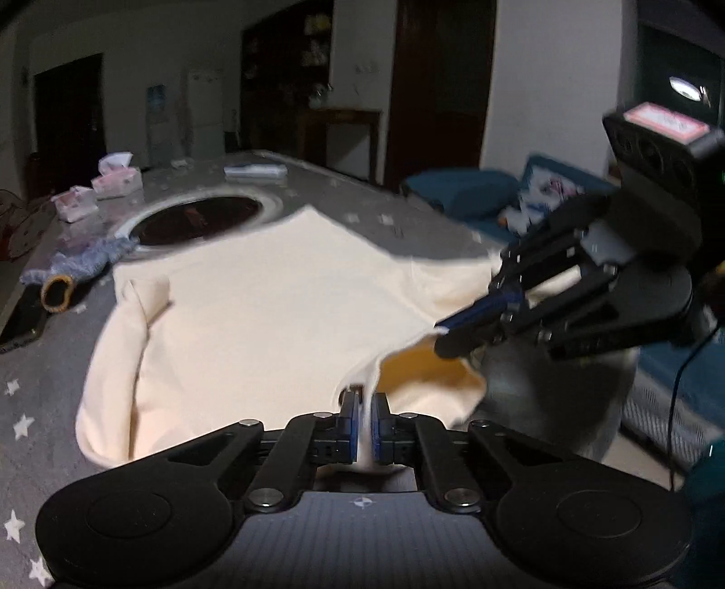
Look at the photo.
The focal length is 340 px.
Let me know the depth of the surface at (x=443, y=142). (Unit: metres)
Approximately 2.111 m.
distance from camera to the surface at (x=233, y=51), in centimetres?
333.0 cm or so.
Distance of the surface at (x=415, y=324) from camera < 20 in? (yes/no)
yes
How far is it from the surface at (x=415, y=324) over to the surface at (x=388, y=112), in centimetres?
They're about 254.6 cm apart.
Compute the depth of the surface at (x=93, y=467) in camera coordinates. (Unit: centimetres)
Close to 14.4 cm.
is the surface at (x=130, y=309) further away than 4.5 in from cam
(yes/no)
yes
